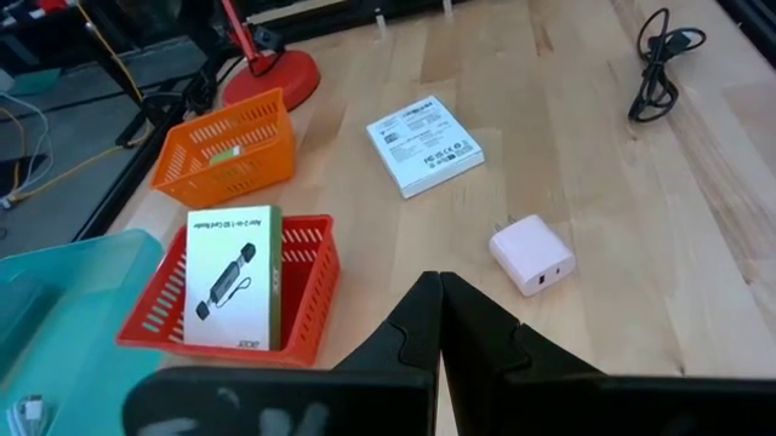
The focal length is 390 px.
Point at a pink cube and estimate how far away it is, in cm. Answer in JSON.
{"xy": [531, 253], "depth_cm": 27.5}
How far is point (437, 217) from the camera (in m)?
0.352
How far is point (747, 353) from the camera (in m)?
0.226
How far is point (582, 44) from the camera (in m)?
0.452
